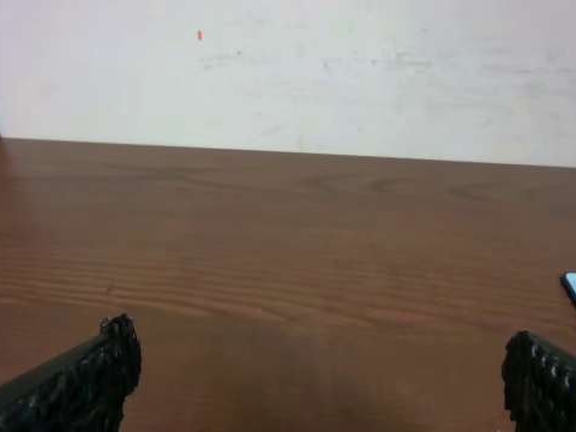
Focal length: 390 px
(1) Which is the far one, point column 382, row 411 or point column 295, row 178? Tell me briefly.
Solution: Point column 295, row 178 is further away.
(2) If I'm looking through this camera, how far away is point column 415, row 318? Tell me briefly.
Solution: 12.6 inches.
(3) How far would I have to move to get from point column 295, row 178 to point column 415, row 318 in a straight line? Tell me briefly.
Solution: About 11.1 inches apart.
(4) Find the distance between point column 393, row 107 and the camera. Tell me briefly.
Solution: Around 22.2 inches.
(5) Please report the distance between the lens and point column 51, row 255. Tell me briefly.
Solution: That's 16.1 inches.
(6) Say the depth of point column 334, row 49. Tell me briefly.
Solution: The camera is 21.2 inches from point column 334, row 49.
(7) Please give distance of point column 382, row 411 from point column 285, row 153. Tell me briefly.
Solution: Estimated: 17.2 inches.
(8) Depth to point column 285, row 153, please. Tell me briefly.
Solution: Approximately 24.4 inches.
